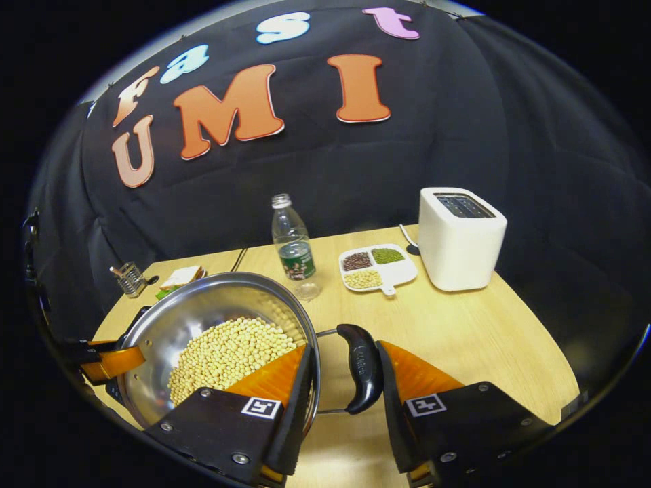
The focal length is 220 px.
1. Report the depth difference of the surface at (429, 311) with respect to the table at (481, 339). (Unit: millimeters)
83 mm
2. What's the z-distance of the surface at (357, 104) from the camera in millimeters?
494 mm
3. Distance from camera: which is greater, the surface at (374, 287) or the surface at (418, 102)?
the surface at (418, 102)
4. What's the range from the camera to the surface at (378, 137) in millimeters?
551 mm
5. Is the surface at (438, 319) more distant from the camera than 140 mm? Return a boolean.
true
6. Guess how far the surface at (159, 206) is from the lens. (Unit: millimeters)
612 mm
